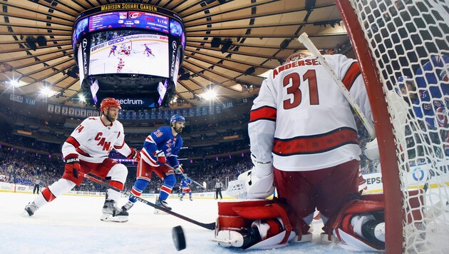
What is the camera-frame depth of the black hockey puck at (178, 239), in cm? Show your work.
Opposite edges: (176, 226), (181, 250)
Actual size across the line of sight: about 13.0 cm
Apparent size = sqrt((181 - 176)^2 + (250 - 226)^2) = 25 px
Focal length: about 300 px
Distance = focal length * actual size / apparent size = 300 * 13.0 / 25 = 156.0 cm
